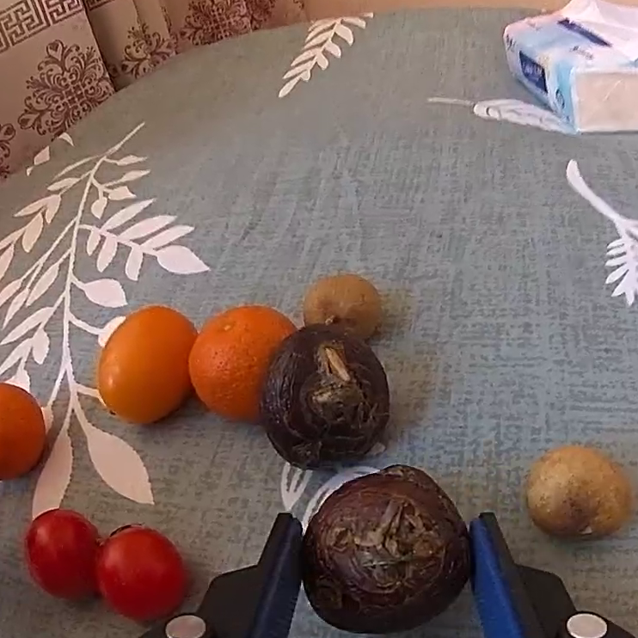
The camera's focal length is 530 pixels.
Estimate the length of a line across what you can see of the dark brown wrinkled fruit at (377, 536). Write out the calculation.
True span ≈ 3.7 cm
Edges: (357, 478), (409, 629)
Span in the image = √((409 - 357)² + (629 - 478)²) = 160 px
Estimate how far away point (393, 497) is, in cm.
11.6
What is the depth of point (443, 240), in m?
0.223
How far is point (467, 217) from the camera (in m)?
0.231
